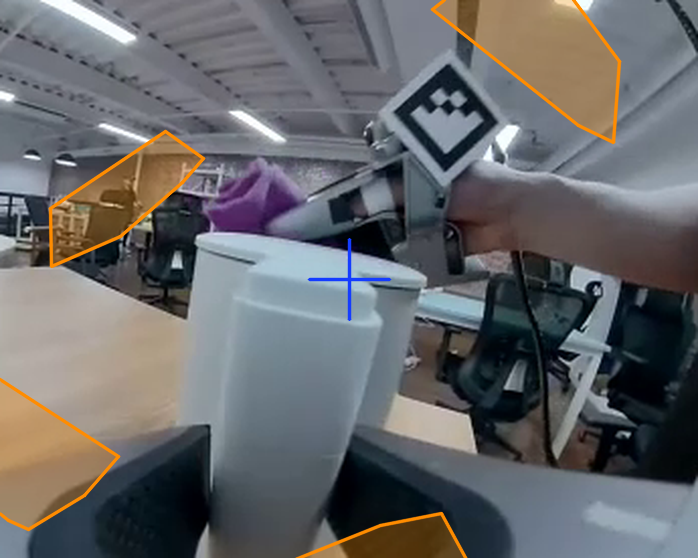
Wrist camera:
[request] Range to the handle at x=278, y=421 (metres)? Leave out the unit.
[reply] 0.076
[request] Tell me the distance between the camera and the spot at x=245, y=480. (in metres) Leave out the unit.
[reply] 0.079
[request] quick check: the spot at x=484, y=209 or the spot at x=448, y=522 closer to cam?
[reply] spot at x=448, y=522
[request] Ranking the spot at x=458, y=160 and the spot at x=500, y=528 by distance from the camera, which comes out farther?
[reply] spot at x=458, y=160
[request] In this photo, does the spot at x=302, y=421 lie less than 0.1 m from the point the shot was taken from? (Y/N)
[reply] Y
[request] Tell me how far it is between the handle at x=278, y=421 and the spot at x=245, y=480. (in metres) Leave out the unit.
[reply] 0.025
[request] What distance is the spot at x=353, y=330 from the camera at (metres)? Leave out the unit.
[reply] 0.077
